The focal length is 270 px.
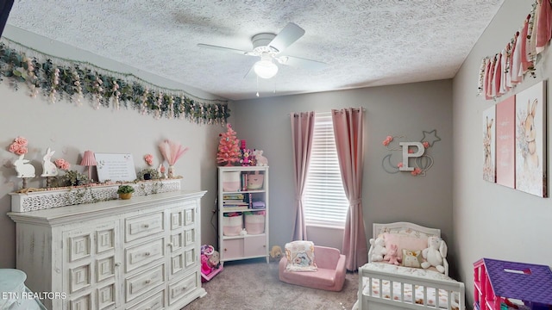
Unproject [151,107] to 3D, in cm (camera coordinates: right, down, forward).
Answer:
(-141, -54, 308)

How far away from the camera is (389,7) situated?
5.72ft

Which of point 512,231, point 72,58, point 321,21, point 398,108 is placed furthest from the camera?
point 398,108

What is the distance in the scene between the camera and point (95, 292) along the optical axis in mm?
2029

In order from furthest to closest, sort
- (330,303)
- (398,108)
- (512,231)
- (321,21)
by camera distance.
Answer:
(398,108) → (330,303) → (321,21) → (512,231)

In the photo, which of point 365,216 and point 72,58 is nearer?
point 72,58

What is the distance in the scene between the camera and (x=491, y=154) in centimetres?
184

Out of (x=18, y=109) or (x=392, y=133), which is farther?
(x=392, y=133)

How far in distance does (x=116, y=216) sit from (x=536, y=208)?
8.78 feet

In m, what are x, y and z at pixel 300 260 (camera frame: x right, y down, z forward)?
(0.31, 1.34, 3.46)

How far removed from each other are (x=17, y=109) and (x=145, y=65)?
3.74 feet

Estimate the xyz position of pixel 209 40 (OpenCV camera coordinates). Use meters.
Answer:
(-0.54, -0.93, 2.21)

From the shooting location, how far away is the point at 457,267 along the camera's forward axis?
303 cm

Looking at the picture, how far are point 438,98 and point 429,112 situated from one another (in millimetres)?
192

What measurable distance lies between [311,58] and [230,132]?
1756 millimetres

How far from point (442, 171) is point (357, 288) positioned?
5.74 ft

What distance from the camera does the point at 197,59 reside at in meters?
2.65

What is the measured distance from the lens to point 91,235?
2.01 m

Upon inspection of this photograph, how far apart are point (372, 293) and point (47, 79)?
3292mm

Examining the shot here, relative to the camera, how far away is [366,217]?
3.68 meters

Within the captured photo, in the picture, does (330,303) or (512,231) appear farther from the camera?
(330,303)

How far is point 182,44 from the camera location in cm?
229

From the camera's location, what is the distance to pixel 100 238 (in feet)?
6.77
